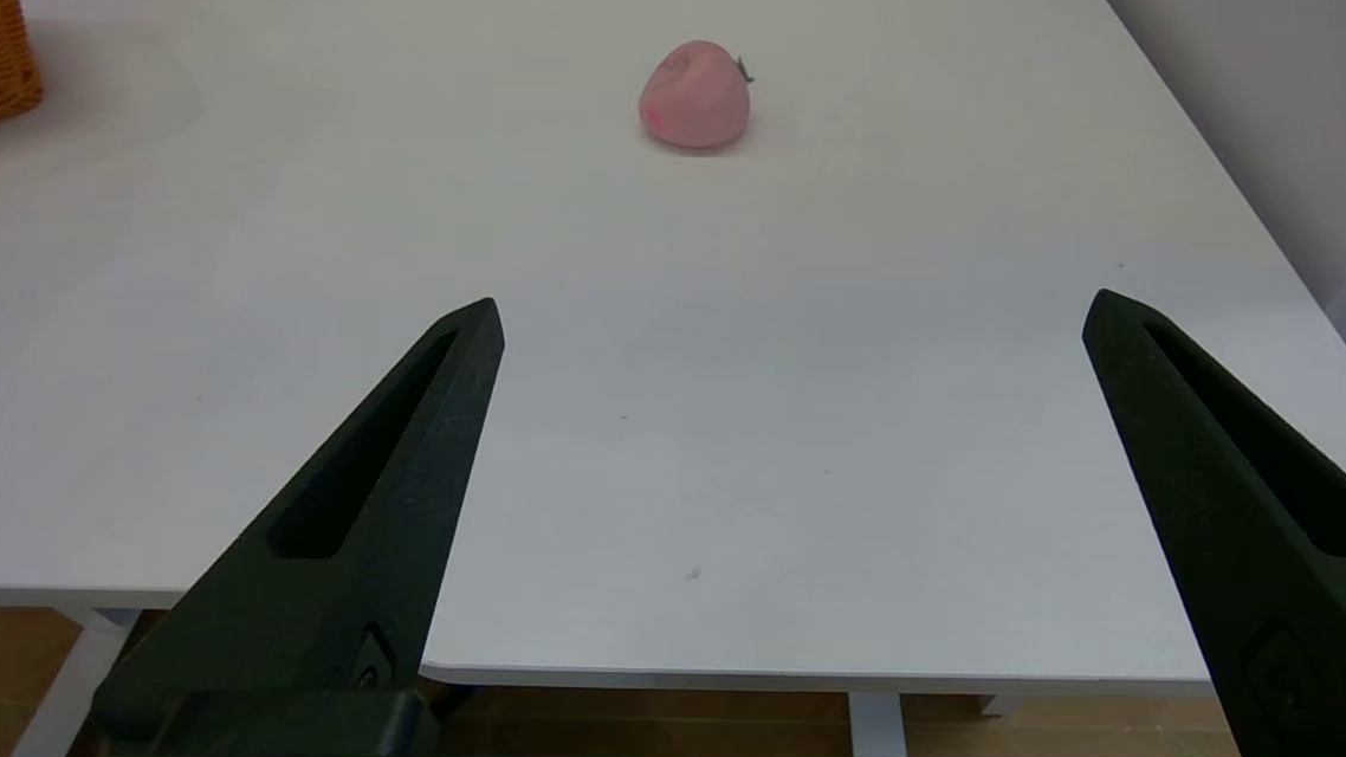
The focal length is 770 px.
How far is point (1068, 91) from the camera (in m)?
0.467
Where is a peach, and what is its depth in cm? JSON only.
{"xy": [693, 92], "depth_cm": 39.6}
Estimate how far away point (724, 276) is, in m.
0.345
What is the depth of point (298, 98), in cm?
43.9
